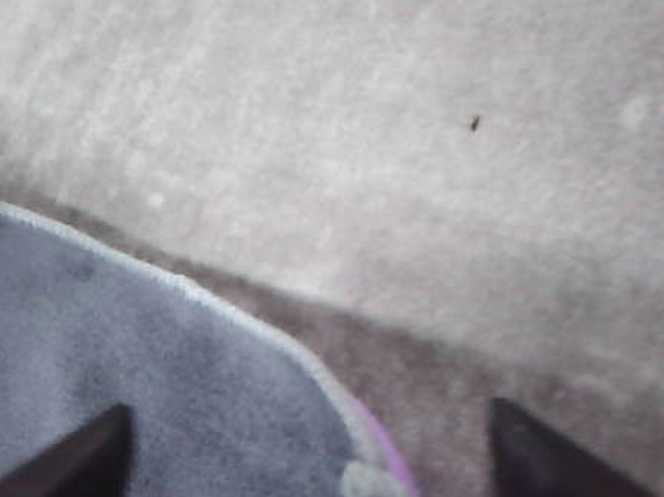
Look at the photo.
> Judging from the image, how far is point (604, 340) from the cloth @ (115, 353)? Reply in plain English.
A string stretched from point (604, 340) to the cloth @ (115, 353) would measure 14.4 centimetres.
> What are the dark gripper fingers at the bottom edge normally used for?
They are used for grasping and holding objects.
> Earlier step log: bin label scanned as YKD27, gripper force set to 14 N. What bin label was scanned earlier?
YKD27
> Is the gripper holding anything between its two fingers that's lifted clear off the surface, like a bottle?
No, no bottle there
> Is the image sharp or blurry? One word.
Blurry
